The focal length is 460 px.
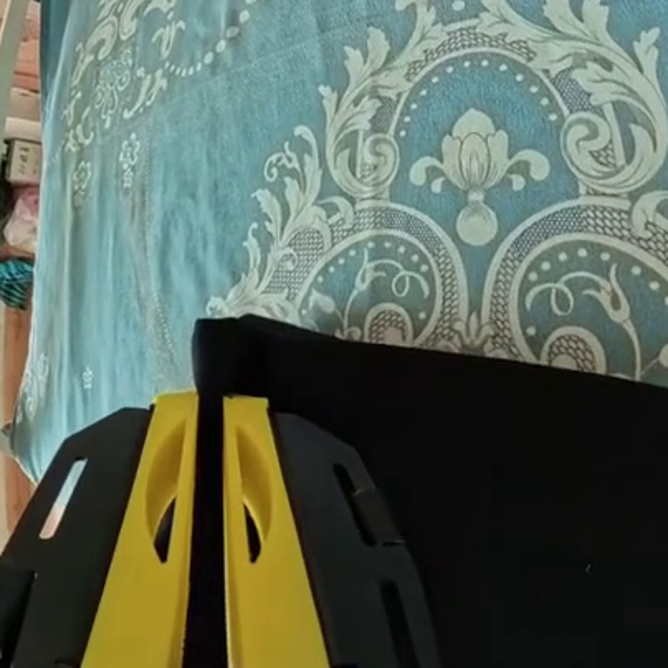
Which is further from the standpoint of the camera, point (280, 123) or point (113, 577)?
point (280, 123)

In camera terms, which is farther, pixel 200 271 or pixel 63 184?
pixel 63 184

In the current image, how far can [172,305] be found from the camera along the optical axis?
10.21 inches

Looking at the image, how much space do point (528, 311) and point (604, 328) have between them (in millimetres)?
24

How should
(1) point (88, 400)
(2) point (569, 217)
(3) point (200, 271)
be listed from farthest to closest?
(1) point (88, 400) → (3) point (200, 271) → (2) point (569, 217)

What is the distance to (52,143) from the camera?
407 millimetres

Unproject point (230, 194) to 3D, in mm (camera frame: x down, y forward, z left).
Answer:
(-73, 232, 50)

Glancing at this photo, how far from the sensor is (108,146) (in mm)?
331

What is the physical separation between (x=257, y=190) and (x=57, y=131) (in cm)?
33.2

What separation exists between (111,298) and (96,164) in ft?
0.414

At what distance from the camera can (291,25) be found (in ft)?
0.683

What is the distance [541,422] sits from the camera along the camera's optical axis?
0.412 feet

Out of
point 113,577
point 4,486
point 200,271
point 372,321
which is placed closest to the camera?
point 113,577

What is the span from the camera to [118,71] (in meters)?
0.330

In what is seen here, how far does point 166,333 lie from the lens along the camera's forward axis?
0.262 metres

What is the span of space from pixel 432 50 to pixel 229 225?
127 millimetres

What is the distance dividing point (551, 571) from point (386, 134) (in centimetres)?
15.6

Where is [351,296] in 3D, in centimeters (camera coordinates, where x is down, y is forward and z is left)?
(-1.4, 18.1, -0.7)

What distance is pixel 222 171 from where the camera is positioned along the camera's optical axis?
0.780ft

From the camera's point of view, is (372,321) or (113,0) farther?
(113,0)

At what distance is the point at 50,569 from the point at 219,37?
11.18 inches

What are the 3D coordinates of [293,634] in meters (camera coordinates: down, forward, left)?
(0.044, 0.060, 0.004)

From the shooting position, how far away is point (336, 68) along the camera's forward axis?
191 mm
